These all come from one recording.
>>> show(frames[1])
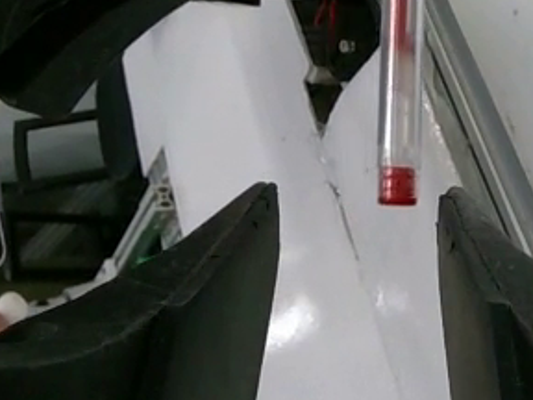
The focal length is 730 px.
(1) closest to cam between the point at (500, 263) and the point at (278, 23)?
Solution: The point at (500, 263)
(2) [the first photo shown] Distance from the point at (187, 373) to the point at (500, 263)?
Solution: 0.043m
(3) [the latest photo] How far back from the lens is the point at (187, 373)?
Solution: 0.091m
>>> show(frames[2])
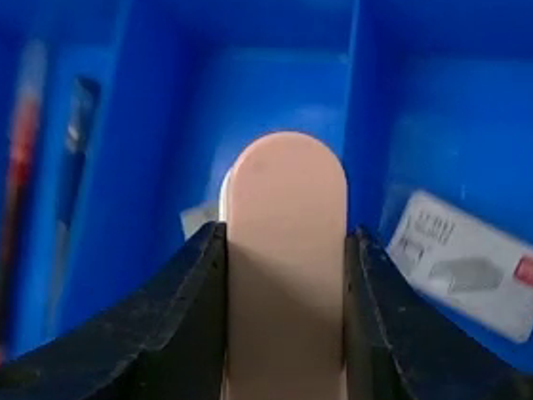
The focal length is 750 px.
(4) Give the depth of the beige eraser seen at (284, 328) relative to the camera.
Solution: 0.131m
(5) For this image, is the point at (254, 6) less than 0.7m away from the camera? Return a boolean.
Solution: True
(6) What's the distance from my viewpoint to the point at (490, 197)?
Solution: 0.270m
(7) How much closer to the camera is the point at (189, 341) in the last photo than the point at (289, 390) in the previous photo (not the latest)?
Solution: 0.611m
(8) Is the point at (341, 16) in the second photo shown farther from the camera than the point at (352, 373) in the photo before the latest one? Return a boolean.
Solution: False
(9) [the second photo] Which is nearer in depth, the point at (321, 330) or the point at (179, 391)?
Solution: The point at (179, 391)
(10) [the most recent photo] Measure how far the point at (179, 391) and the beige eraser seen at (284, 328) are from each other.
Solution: 0.040m
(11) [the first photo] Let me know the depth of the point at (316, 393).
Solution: 0.661m
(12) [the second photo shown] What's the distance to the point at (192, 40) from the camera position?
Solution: 0.307m
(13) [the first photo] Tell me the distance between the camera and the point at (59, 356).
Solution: 0.066m
